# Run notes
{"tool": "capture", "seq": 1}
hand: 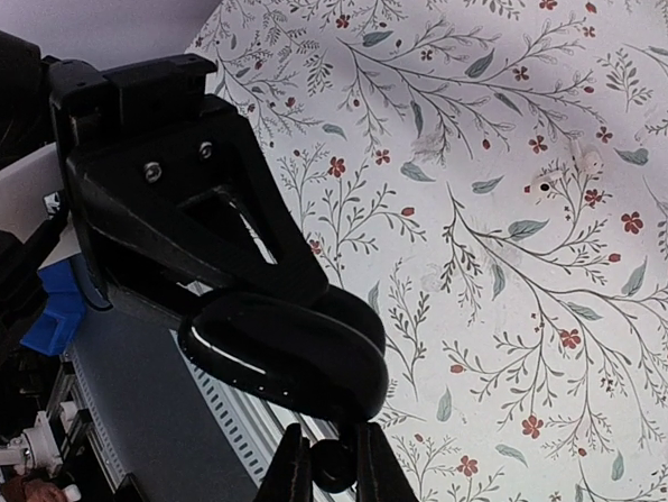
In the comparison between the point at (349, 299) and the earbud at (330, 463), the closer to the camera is the earbud at (330, 463).
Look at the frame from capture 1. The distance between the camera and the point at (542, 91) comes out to 25 cm.
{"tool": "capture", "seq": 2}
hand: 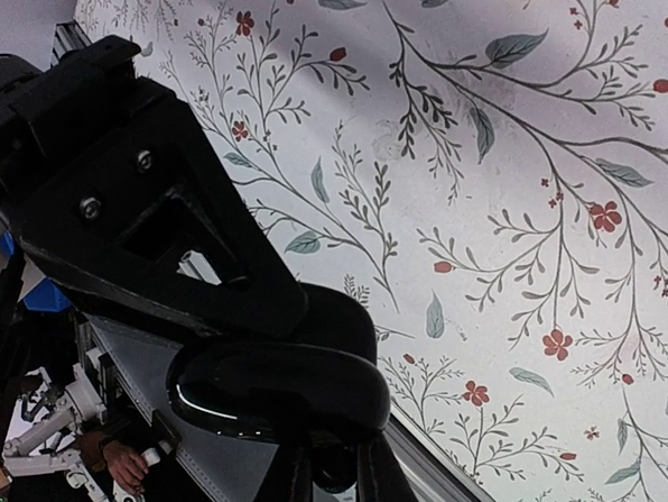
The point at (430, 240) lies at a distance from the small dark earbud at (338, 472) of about 15 cm.
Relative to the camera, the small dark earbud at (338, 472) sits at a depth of 8 cm.
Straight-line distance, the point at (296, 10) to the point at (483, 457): 32 cm.
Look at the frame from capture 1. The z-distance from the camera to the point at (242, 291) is 10 cm.
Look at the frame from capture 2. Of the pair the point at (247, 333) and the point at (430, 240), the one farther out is the point at (430, 240).
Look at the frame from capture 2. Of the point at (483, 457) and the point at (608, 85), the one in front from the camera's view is the point at (608, 85).
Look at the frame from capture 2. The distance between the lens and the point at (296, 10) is 20 cm.
